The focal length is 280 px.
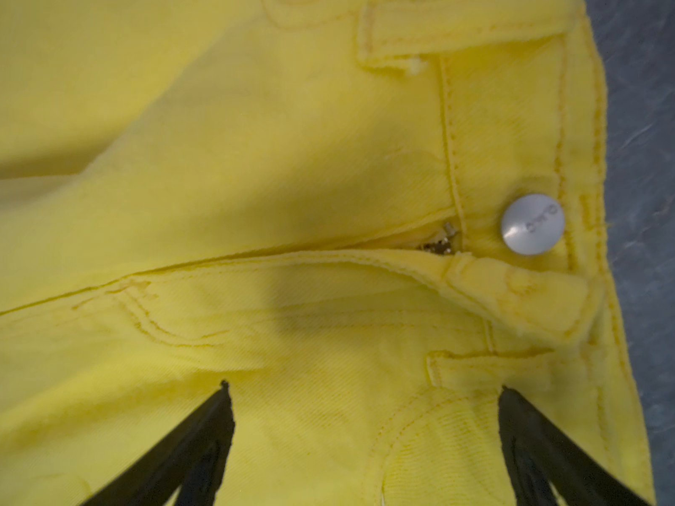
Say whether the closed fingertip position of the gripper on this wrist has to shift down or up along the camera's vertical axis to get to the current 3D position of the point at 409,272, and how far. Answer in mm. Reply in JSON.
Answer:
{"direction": "up", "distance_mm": 43}

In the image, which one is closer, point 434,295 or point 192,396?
point 434,295

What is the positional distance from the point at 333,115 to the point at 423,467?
0.407 ft

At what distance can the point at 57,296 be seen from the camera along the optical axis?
0.415ft

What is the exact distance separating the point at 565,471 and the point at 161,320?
0.455ft

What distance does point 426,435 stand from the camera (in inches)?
4.10

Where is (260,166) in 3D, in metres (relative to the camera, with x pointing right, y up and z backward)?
(-0.026, 0.028, -0.101)

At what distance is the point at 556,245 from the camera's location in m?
0.088

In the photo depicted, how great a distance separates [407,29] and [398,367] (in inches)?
4.24

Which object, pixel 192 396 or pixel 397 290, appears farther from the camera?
pixel 192 396

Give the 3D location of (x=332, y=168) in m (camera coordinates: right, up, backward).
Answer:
(-0.001, 0.027, -0.099)

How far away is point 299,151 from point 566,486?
0.114 meters

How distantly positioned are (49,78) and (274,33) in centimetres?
10.9

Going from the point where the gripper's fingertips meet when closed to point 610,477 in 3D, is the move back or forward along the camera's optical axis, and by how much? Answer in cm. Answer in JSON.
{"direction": "back", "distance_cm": 3.7}

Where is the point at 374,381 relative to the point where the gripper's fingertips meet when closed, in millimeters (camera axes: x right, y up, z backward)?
(6, 4, -11)

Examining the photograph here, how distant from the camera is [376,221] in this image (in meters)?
0.101

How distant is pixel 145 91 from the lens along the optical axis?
12.6 cm

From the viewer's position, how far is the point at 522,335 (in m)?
0.083

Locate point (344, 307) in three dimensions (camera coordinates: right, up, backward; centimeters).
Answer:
(0.3, -1.9, -10.9)

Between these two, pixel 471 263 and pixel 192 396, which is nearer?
pixel 471 263

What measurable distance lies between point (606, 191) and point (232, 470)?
0.572 feet

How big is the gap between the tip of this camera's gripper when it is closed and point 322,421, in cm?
2.4

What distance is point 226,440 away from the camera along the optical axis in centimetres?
9.9

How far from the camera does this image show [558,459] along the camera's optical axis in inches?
2.62

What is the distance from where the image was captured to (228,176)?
103 millimetres
